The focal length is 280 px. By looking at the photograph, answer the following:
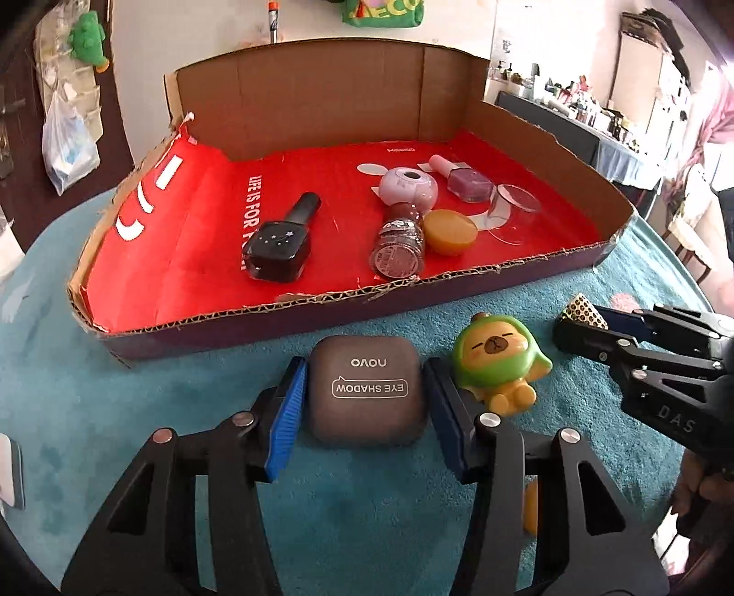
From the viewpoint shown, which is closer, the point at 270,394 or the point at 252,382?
the point at 270,394

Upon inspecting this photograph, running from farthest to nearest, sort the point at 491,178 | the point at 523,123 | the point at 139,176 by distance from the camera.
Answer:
the point at 491,178 → the point at 523,123 → the point at 139,176

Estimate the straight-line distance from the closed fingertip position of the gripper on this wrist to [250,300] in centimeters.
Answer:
7.3

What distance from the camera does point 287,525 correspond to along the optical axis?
0.262 feet

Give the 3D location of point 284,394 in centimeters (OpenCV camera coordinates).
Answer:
(-2.7, 3.5, 8.9)

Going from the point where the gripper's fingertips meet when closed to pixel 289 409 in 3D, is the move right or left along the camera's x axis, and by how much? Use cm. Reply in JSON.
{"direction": "left", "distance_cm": 2.5}

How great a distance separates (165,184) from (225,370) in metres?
0.173

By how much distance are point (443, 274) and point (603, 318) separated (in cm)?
11.4

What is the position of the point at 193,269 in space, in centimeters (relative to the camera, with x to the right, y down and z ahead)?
(-10.9, -1.5, 15.6)

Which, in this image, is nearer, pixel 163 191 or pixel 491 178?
pixel 163 191

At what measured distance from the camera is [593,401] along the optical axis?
113mm

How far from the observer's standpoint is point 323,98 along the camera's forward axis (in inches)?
10.23

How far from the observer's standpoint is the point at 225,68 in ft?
0.647

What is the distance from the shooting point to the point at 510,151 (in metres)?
0.255

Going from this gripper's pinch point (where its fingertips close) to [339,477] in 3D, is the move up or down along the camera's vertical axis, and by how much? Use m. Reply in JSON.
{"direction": "down", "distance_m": 0.040}

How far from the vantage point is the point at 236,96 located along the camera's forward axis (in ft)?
0.741

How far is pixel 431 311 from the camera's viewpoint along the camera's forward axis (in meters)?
0.153

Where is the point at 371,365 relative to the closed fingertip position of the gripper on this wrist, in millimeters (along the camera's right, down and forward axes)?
(3, -6, -20)

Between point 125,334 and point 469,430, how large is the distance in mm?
135

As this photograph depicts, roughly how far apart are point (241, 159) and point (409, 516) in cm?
35.3

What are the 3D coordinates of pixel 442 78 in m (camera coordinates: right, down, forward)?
(0.095, -0.262, 0.263)

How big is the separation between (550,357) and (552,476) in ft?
0.325

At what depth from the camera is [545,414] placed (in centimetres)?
11.2

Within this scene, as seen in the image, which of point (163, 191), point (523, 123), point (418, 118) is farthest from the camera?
point (418, 118)

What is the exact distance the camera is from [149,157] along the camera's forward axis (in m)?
0.155

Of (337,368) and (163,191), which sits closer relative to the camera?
(337,368)

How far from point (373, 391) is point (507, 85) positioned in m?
1.678
